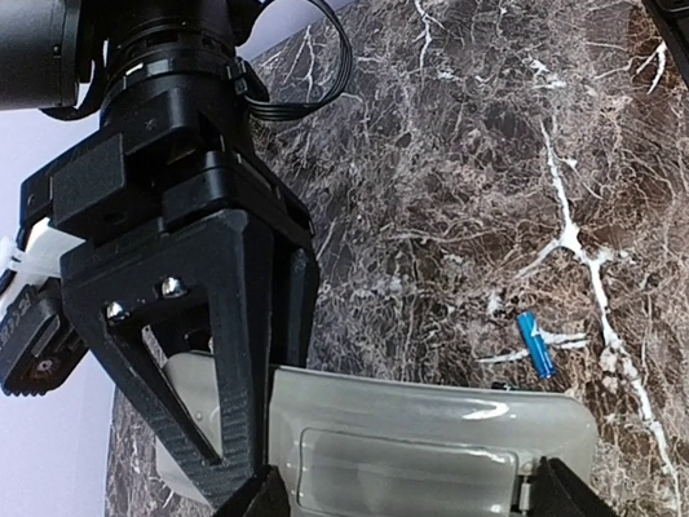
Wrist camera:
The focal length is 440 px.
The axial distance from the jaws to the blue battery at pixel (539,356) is 14.2 centimeters.
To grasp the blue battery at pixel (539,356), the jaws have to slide right.
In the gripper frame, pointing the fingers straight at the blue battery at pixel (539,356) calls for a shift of 7.9 centimeters right and 7.2 centimeters down.
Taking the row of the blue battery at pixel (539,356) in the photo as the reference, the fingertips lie below it.
